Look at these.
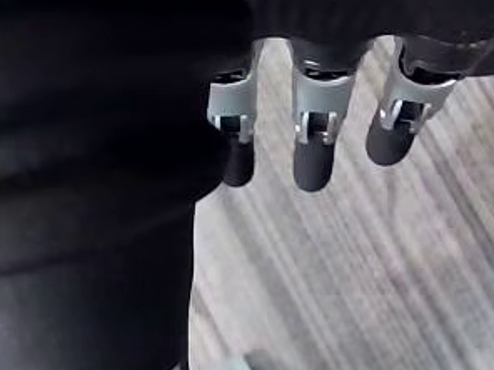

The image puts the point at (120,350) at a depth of 6.3 centimeters.
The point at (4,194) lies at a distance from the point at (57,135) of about 0.8 centimeters.
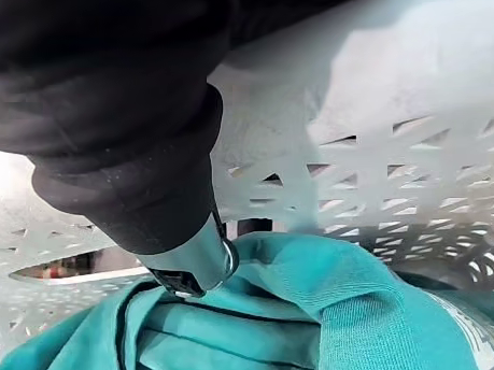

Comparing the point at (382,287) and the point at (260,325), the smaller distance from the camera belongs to the point at (382,287).
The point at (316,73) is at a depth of 7.7 centimeters.
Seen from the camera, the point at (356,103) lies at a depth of 8.3 centimeters.
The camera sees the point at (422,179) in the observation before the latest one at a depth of 48.1 centimeters.
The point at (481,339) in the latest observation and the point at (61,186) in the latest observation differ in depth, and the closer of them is the point at (61,186) in the latest observation.
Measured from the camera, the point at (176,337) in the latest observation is 14.3 centimeters away.
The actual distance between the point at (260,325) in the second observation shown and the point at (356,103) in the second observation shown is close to 9.4 centimeters.
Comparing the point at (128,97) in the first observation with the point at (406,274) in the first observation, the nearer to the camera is the point at (128,97) in the first observation.
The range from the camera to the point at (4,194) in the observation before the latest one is 5.3 centimeters.
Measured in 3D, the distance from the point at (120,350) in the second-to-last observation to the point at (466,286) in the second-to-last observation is 45.9 centimeters.
